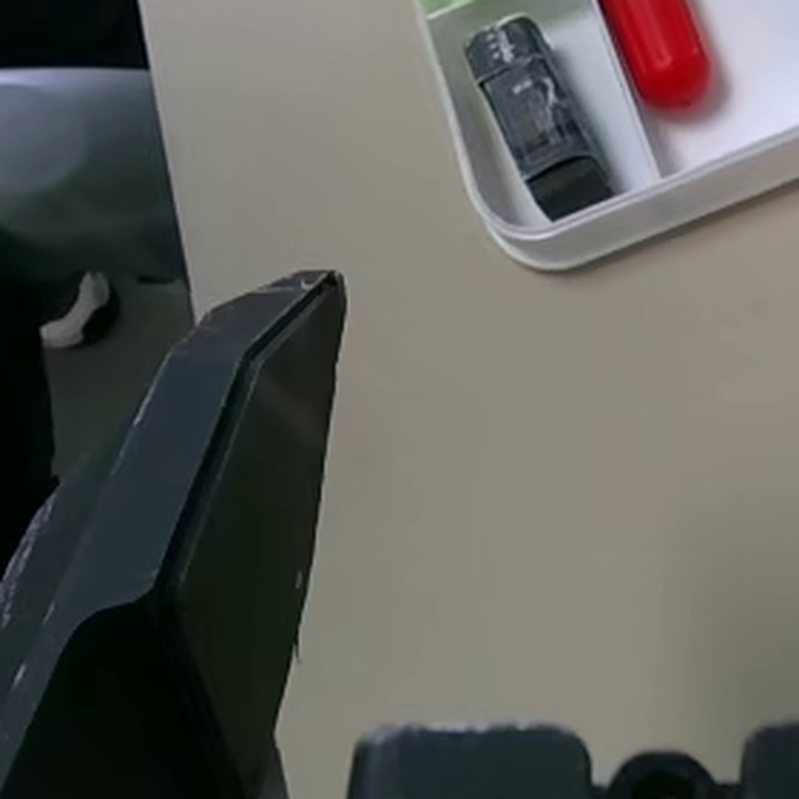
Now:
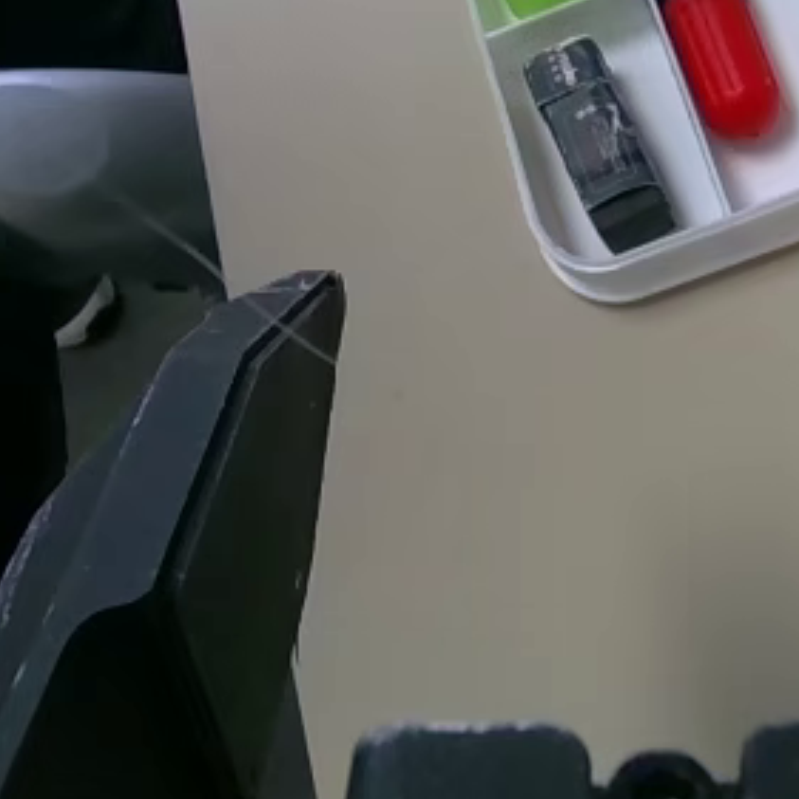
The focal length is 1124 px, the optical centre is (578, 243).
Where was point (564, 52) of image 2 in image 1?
[502, 30]
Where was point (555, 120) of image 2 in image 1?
[494, 96]
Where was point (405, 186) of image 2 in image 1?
[355, 165]
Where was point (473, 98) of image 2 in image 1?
[420, 78]
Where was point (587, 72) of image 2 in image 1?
[523, 48]
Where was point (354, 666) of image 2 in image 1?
[312, 624]
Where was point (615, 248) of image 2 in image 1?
[552, 216]
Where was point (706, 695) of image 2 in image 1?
[644, 638]
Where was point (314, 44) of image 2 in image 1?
[267, 31]
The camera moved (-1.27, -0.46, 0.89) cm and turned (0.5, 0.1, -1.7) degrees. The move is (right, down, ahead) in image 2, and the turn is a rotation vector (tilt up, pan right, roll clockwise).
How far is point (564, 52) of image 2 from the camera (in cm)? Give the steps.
Match in image 1: (502, 30)
Lens distortion: small
Corrected for the turn = (502, 30) rotated by (-0.5, -0.1, 1.7) degrees = (506, 38)
Parallax in x = 506 - 564 = -58 px
Pixels from centre = 506 - 578 = -72 px
Depth = (focal length * move right - pixels from centre * move ahead) / parallax = (1124 * (-1.27) - (-72) * 0.89) / (-58) = (-1427.48 - (-64.08)) / (-58) = -1363.4 / (-58) = 23.5 cm
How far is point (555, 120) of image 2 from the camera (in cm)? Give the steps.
Match in image 1: (494, 96)
Lens distortion: small
Corrected for the turn = (494, 96) rotated by (-0.5, -0.1, 1.7) degrees = (496, 103)
Parallax in x = 496 - 555 = -59 px
Pixels from centre = 496 - 578 = -82 px
Depth = (focal length * move right - pixels from centre * move ahead) / parallax = (1124 * (-1.27) - (-82) * 0.89) / (-59) = (-1427.48 - (-72.98)) / (-59) = -1354.5 / (-59) = 23.0 cm
